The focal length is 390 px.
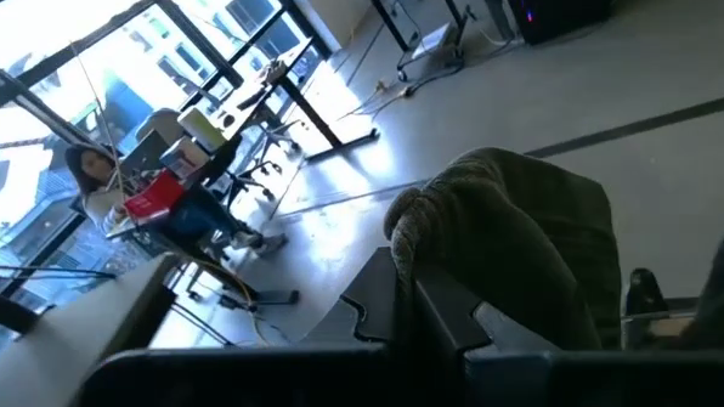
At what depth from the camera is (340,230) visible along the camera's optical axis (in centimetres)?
242.7

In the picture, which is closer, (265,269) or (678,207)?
(678,207)

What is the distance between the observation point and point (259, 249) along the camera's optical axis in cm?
287.7

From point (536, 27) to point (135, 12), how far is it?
132.53 inches

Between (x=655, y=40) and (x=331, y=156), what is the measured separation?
7.402 feet

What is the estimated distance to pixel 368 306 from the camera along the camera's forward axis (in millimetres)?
71

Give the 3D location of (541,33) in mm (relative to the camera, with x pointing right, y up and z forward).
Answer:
(1149, 1091, 2478)

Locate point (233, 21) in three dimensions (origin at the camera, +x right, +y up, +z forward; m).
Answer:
(-1.405, 2.000, 4.319)

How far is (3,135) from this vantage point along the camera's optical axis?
2.84 metres

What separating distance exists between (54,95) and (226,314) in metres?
2.24

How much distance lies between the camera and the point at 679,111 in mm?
1488

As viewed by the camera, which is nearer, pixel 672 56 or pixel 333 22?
pixel 672 56

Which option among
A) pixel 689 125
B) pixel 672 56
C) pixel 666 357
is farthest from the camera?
pixel 672 56

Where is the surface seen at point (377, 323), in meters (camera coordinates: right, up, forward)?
(0.003, -0.020, 0.065)

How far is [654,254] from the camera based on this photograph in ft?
3.90

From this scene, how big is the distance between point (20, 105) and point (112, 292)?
312.1 cm

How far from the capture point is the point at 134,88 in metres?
3.50

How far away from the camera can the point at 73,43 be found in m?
3.17

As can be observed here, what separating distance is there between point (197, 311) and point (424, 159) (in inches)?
74.34

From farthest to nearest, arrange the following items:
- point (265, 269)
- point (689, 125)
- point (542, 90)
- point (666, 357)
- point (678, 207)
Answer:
point (265, 269) > point (542, 90) > point (689, 125) > point (678, 207) > point (666, 357)

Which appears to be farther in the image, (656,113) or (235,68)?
(235,68)

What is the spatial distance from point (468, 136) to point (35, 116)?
313.4cm

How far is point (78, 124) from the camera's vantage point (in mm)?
3162
